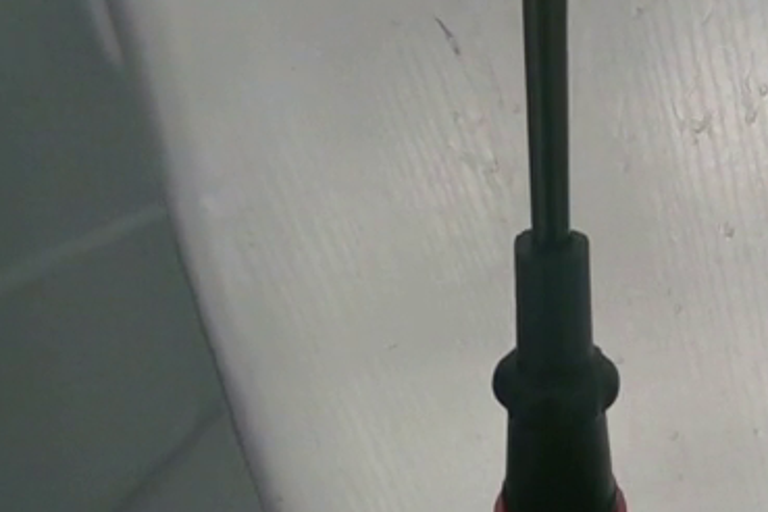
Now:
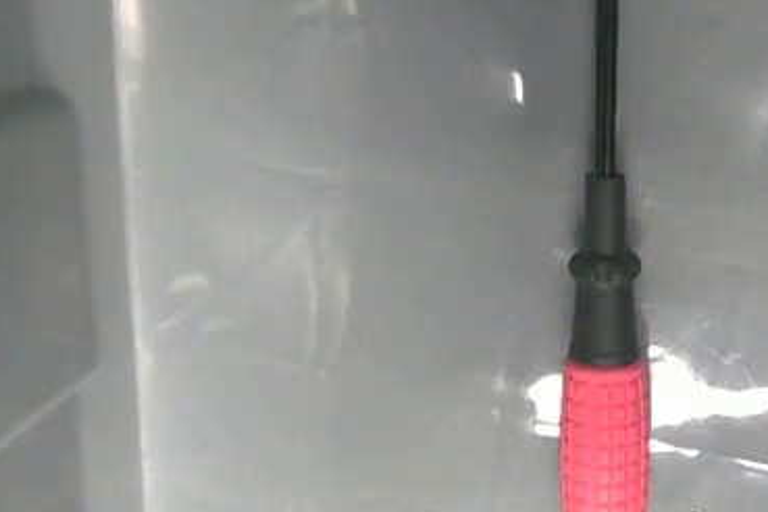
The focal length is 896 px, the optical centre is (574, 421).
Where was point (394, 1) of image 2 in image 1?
out of view
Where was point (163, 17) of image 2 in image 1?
out of view
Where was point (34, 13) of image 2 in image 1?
out of view
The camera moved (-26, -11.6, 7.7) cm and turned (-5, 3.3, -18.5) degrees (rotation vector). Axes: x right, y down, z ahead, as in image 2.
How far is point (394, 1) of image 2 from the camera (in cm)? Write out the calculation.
In image 1: out of view, so can't triangulate
Estimated depth ≈ 18.8 cm
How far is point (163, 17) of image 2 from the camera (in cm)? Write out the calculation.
In image 1: out of view, so can't triangulate
Estimated depth ≈ 19.3 cm
